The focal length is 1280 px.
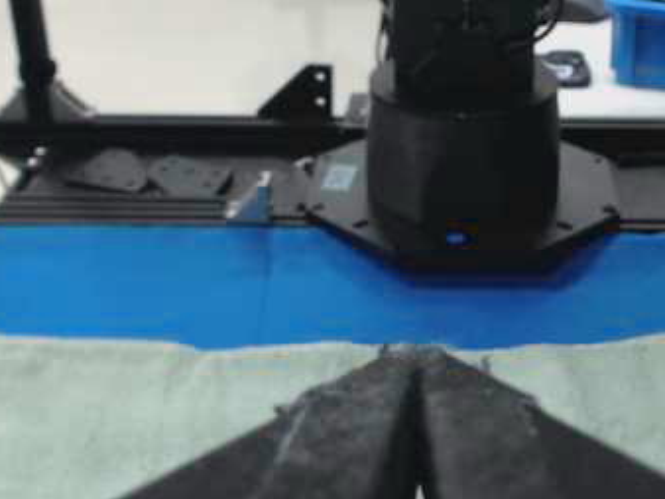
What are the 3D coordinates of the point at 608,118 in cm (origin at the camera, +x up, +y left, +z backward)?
(9.7, -20.3, -93.6)

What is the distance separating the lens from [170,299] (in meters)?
0.75

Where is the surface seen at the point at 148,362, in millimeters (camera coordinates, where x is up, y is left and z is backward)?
(-60, 97, -686)

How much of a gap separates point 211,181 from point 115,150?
0.09 meters

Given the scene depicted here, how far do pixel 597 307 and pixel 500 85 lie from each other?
0.14 meters

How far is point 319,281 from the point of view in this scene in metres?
0.77

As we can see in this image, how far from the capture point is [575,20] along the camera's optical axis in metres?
1.24

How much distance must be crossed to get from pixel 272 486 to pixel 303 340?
0.60 meters

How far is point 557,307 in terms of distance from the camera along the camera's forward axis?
0.73 meters

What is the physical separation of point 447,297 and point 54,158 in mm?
335

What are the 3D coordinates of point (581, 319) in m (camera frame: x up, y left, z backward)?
(-0.040, -0.142, -0.723)

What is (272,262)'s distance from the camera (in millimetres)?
787

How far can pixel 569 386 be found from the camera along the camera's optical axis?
657 millimetres

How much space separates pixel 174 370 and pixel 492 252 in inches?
8.19

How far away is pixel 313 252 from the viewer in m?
0.80

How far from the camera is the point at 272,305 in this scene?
742mm

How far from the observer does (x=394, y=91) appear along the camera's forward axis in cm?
77.9

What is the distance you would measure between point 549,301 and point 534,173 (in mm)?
87
